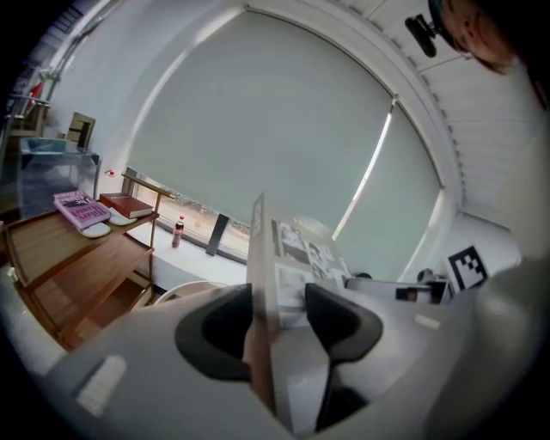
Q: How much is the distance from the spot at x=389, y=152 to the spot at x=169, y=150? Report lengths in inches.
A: Around 69.3 in.
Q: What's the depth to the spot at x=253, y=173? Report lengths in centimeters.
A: Around 76.9 cm.
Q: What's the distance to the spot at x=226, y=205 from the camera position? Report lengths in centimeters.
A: Around 79.3 cm.
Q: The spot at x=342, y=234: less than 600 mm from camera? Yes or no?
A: No.
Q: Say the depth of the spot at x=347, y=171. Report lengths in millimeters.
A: Around 880 mm.
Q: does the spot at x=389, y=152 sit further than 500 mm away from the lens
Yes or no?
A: Yes.
